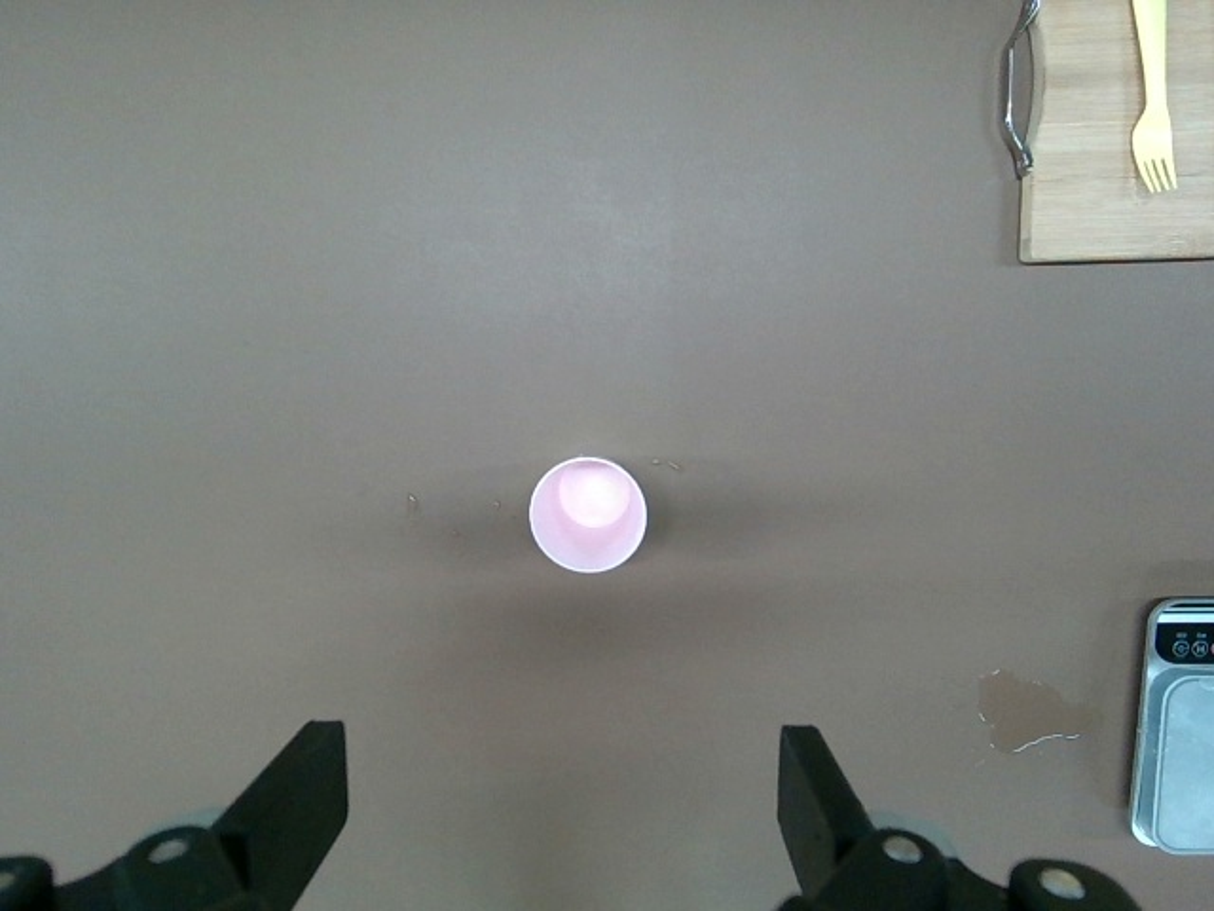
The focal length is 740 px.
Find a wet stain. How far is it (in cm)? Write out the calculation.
Position in the image: (1027, 712)
Edges: (978, 702), (1079, 736)
Span in pixels = sqrt((1079 - 978)**2 + (736 - 702)**2) = 107 px
True span ~ 8.8 cm
Depth = focal length * true span / span in pixels = 740 * 8.8 / 107 = 60.9 cm
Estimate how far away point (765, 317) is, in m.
0.537
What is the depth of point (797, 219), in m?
0.526
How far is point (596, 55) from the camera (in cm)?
51.1
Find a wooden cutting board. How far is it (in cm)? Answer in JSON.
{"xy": [1089, 209], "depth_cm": 51.9}
